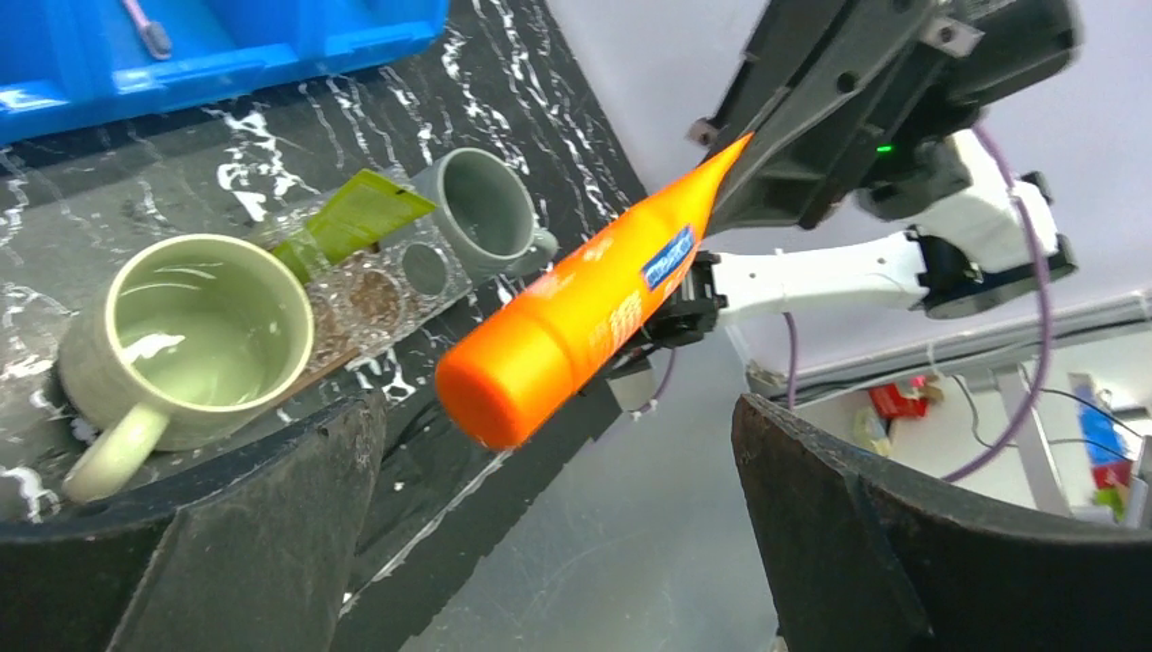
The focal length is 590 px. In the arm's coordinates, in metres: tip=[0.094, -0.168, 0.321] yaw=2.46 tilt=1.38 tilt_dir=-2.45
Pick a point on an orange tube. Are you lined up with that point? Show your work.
Orange tube: at (538, 349)
Spot straight below the gripper: (191, 507)
Gap right in the image: about -0.013 m, after correcting for the viewing angle (in raw pixels, the point is right of the landing spot)
Gap up in the image: about 0.008 m
Image right, in the arm's axes = (cos(yaw), sin(yaw)) = (cos(2.46), sin(2.46)) = (-0.777, 0.630)
Image up, in the arm's axes = (-sin(yaw), cos(yaw)) = (-0.630, -0.777)
Move = gap right * image right + gap up * image up = -0.013 * (-0.777, 0.630) + 0.008 * (-0.630, -0.777) = (0.005, -0.014) m
Target = tip + move = (0.094, -0.168) + (0.005, -0.014) = (0.099, -0.182) m
Distance to move = sqrt(0.005^2 + (-0.014)^2) = 0.015 m
Lined up (within 0.02 m)? 0.015 < 0.02, so yes
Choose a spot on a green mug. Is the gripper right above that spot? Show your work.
Green mug: at (185, 352)
Spot straight below the gripper: (191, 507)
Gap right in the image: about -0.031 m
Gap up in the image: about 0.080 m
Image right, in the arm's axes = (cos(yaw), sin(yaw)) = (cos(2.46), sin(2.46)) = (-0.777, 0.630)
Image up, in the arm's axes = (-sin(yaw), cos(yaw)) = (-0.630, -0.777)
Move = gap right * image right + gap up * image up = -0.031 * (-0.777, 0.630) + 0.080 * (-0.630, -0.777) = (-0.026, -0.082) m
Target = tip + move = (0.094, -0.168) + (-0.026, -0.082) = (0.068, -0.250) m
Distance to move = sqrt((-0.026)^2 + (-0.082)^2) = 0.086 m
Lined up (within 0.02 m)? 0.086 >= 0.02, so no
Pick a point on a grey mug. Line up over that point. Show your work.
Grey mug: at (501, 234)
Spot straight below the gripper: (191, 507)
Gap right in the image: about 0.157 m
Gap up in the image: about 0.227 m
Image right, in the arm's axes = (cos(yaw), sin(yaw)) = (cos(2.46), sin(2.46)) = (-0.777, 0.630)
Image up, in the arm's axes = (-sin(yaw), cos(yaw)) = (-0.630, -0.777)
Move = gap right * image right + gap up * image up = 0.157 * (-0.777, 0.630) + 0.227 * (-0.630, -0.777) = (-0.265, -0.077) m
Target = tip + move = (0.094, -0.168) + (-0.265, -0.077) = (-0.171, -0.245) m
Distance to move = sqrt((-0.265)^2 + (-0.077)^2) = 0.276 m
Lined up before moving (within 0.02 m)? 0.276 >= 0.02, so no
